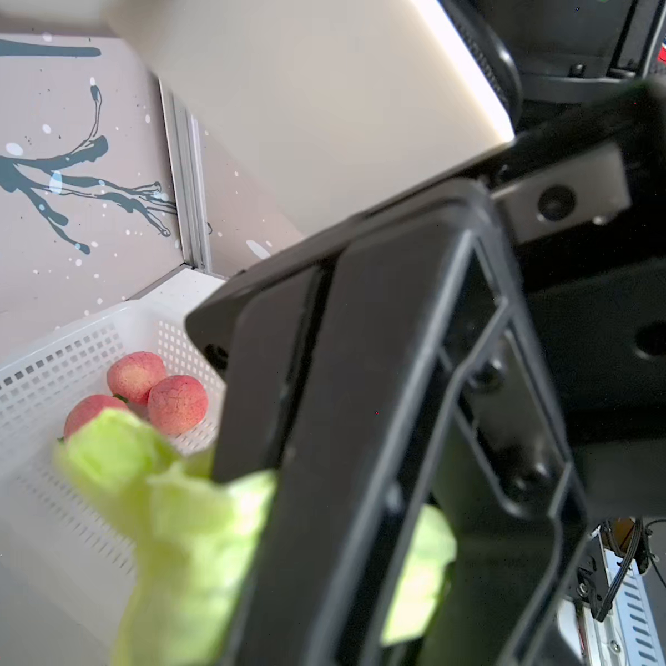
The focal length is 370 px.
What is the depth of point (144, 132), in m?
0.671
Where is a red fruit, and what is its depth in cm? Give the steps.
Position in the image: (177, 405)
Endpoints: (161, 381), (192, 427)
Size in the image = √((192 − 161)² + (427 − 381)²) = 55 px
True size ≈ 6.5 cm
Depth = focal length × true size ÷ size in the image = 370 × 6.5 ÷ 55 = 43.7 cm
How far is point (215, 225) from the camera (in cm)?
79.8
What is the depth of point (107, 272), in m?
0.665
